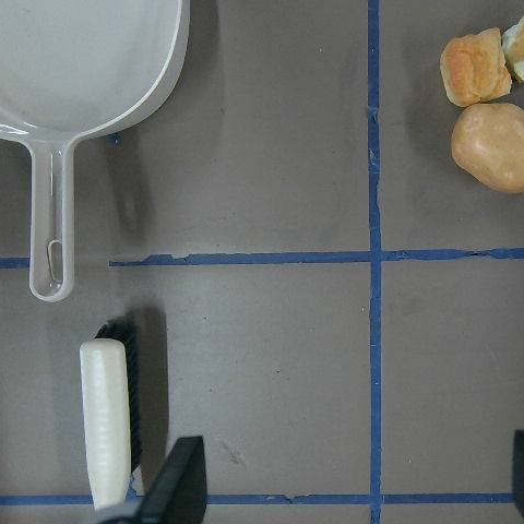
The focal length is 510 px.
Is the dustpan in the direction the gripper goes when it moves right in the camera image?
no
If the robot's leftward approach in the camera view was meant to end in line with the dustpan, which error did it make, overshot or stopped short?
stopped short
